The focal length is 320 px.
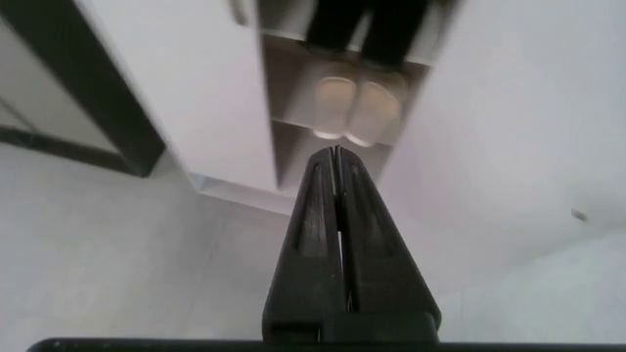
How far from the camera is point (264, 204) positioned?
108.8cm

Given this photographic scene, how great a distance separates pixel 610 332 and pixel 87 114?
157.2 cm

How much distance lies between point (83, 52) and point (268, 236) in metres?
0.716

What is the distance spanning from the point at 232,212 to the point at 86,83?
552 millimetres

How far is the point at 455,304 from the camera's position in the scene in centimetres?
94.9

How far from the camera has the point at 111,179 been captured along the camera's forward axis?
115.7 centimetres

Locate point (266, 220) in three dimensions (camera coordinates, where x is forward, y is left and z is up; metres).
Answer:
(1.081, 0.146, -0.163)

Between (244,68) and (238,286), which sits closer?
(244,68)

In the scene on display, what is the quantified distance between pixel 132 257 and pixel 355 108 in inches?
33.59

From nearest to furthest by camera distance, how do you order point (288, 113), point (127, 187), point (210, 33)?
point (210, 33)
point (288, 113)
point (127, 187)

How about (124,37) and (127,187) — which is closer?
(124,37)

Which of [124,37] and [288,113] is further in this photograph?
[288,113]

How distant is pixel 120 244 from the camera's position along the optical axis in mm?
1055

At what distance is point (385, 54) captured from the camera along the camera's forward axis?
53.1 centimetres

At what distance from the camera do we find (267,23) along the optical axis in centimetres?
56.3

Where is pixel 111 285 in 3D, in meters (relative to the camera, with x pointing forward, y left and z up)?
(0.998, 0.621, -0.357)

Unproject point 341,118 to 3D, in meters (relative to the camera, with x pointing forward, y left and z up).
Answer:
(0.780, -0.078, 0.130)

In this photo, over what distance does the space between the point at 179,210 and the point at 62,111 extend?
17.33 inches

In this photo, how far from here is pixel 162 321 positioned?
3.116ft

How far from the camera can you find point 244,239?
105.5cm

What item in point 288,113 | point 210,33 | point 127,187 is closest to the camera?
point 210,33

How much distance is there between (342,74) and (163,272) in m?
0.814

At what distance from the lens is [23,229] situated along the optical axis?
1.088 m
